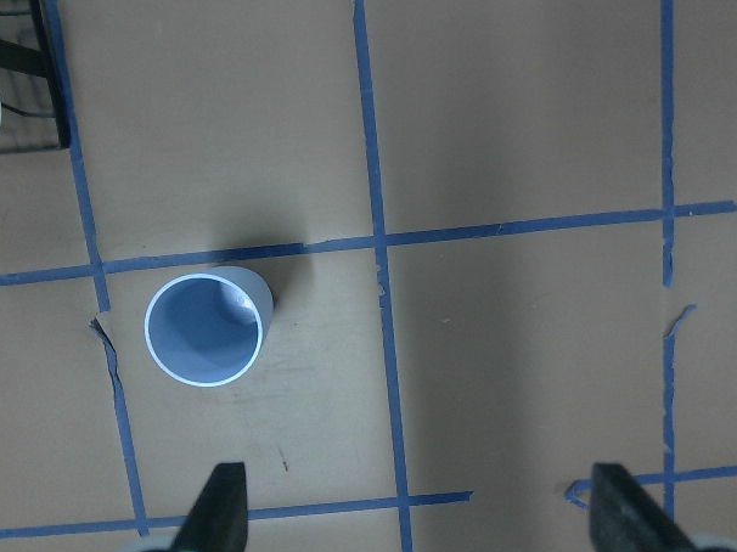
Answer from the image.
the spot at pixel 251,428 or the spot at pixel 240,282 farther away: The spot at pixel 251,428.
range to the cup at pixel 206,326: 18.2 in.
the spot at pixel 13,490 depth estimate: 20.3 in.
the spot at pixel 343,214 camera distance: 18.4 in.
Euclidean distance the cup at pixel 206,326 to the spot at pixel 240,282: 2.8 in.
